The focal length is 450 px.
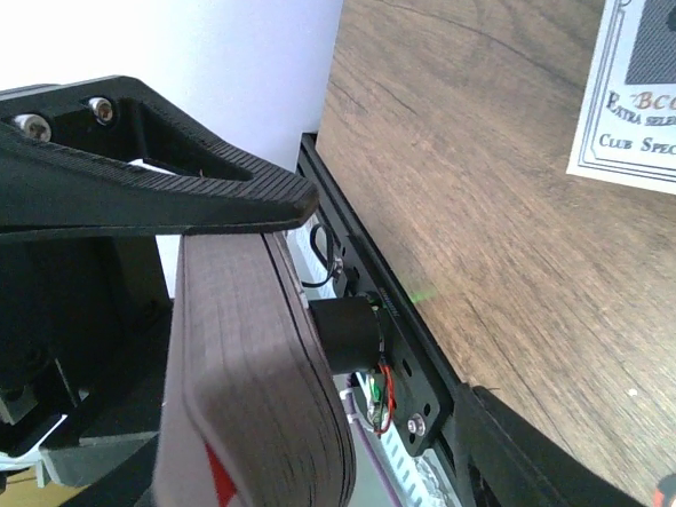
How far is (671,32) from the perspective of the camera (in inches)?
5.66

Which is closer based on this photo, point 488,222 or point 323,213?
point 488,222

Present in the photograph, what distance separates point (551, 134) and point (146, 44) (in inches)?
16.78

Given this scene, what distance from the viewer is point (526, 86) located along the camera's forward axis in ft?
0.744

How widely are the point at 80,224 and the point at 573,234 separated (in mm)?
198

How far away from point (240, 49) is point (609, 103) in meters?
0.428

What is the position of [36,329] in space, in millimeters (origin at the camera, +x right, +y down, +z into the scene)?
(-82, 21, 121)

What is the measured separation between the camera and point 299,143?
1.939 feet

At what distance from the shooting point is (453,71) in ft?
0.927

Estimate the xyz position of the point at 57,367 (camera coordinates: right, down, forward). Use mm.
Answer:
(-82, 34, 131)

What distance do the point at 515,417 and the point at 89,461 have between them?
118 mm

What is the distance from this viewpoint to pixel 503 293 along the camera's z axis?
249 mm

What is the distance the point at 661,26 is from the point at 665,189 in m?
0.054

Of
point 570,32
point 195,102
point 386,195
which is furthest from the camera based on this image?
point 195,102

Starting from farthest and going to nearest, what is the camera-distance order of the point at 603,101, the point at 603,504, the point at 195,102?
the point at 195,102 → the point at 603,101 → the point at 603,504

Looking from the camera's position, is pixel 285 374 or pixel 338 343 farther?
pixel 338 343

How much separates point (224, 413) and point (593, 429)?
0.656ft

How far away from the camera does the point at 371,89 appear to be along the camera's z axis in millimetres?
390

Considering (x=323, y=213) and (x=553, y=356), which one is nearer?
(x=553, y=356)

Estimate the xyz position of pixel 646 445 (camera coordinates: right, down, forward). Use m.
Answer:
(0.124, 0.077, 0.176)

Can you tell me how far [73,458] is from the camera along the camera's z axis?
0.125m

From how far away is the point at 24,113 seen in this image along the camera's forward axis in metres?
0.098

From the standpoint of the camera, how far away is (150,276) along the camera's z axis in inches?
6.42
